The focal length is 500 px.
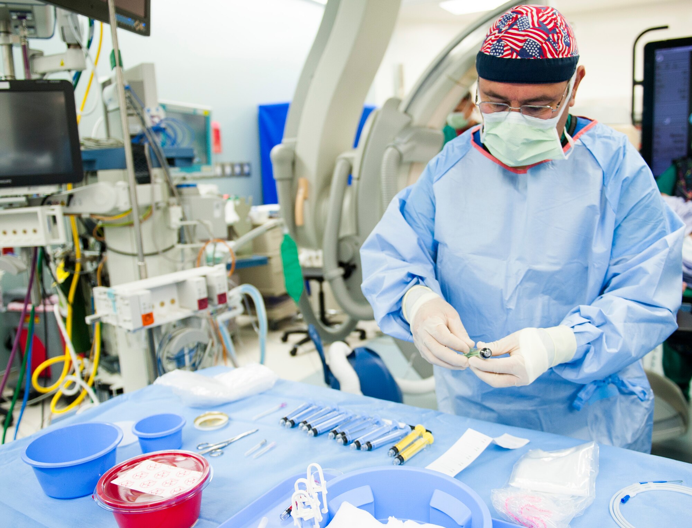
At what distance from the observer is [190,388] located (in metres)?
1.24

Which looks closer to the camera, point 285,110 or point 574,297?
point 574,297

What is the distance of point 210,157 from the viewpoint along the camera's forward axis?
379 cm

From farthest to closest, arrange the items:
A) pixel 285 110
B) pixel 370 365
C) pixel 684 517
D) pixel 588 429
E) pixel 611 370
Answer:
pixel 285 110, pixel 370 365, pixel 588 429, pixel 611 370, pixel 684 517

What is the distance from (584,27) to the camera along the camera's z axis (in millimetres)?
6910

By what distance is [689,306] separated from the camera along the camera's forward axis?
1787 millimetres

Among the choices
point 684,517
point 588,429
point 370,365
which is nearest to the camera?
point 684,517

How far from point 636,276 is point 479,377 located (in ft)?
1.26

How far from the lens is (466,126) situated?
343 centimetres

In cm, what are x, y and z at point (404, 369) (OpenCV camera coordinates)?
(40, 71, 338)

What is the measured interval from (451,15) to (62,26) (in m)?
6.03

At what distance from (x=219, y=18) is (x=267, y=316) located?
3.12m

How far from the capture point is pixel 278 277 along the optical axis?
4355 millimetres

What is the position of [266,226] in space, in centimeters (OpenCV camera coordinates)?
(-42, -20, 268)

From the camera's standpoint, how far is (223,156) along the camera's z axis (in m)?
5.32

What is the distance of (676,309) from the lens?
1030mm

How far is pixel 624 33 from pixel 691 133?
545 centimetres

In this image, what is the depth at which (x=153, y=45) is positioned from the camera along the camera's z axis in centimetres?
443

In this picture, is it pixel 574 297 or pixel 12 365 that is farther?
pixel 12 365

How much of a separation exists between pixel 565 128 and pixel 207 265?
71.9 inches

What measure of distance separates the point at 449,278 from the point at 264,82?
516 centimetres

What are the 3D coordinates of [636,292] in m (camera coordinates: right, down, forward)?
(0.58, 0.06, 1.01)

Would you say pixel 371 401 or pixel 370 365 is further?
pixel 370 365
